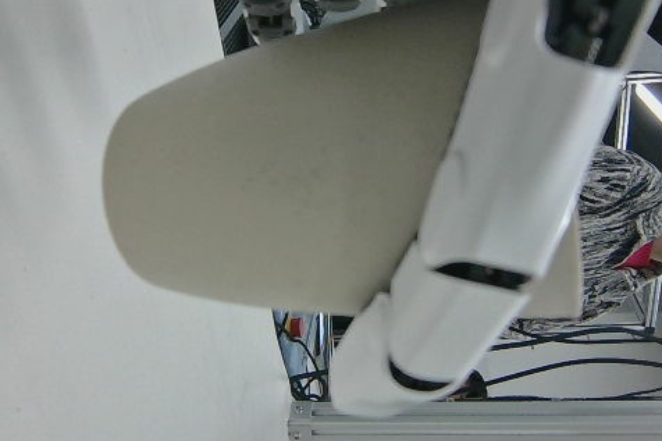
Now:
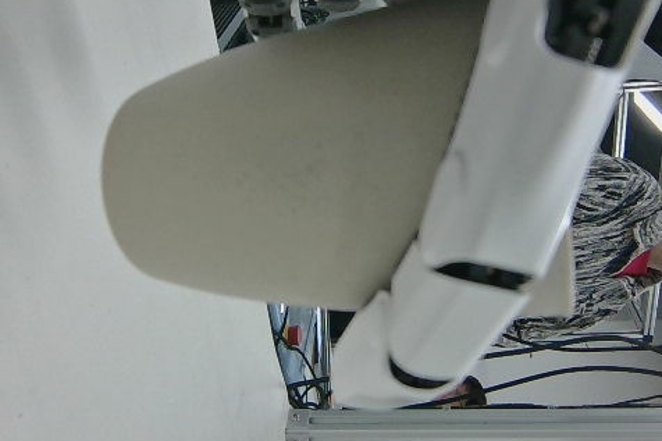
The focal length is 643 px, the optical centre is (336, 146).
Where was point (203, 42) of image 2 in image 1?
[205, 32]
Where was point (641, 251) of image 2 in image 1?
[644, 242]
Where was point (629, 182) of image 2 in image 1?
[632, 174]
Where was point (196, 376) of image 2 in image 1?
[200, 368]
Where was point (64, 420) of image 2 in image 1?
[67, 414]
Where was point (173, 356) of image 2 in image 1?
[176, 349]
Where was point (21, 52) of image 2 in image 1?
[22, 40]
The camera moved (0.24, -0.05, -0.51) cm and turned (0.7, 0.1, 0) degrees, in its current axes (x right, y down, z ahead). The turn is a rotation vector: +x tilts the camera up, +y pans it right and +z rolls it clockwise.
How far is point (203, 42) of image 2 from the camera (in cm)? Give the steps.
Match in image 1: (205, 32)
Lens distortion: small
Corrected for the turn = (205, 32) rotated by (-0.7, -0.1, 0) degrees = (204, 40)
Parallax in y = 40 - 42 = -2 px, too small to triangulate
Depth by eye ≈ 50.9 cm
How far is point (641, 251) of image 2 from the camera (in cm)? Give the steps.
Match in image 1: (644, 242)
Lens distortion: small
Corrected for the turn = (644, 242) rotated by (-0.7, -0.1, 0) degrees = (643, 250)
Parallax in x = 643 - 641 = 2 px, too small to triangulate
Depth by eye ≈ 144.0 cm
